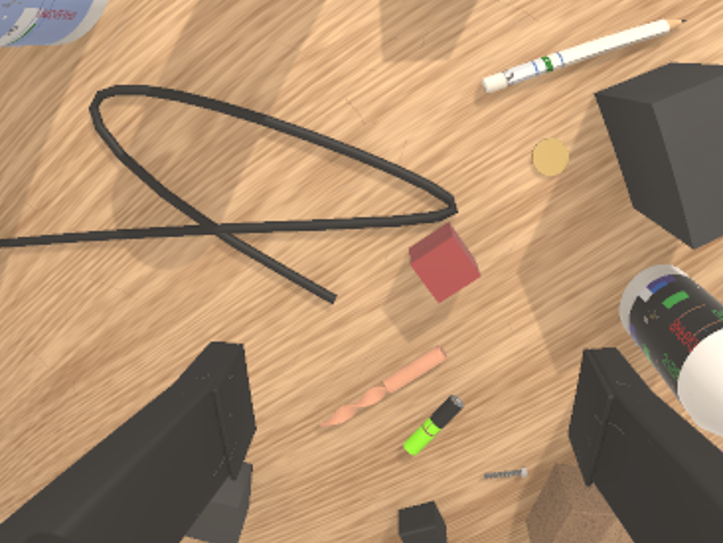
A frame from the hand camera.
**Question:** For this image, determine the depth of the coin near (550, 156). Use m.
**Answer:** 0.253

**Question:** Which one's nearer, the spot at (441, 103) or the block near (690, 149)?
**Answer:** block near (690, 149)

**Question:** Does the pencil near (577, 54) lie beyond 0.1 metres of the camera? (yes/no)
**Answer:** Yes.

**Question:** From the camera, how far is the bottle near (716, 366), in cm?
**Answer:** 18.7

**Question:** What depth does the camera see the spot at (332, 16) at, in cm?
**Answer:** 23.9

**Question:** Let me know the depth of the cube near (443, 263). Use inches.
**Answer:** 10.0

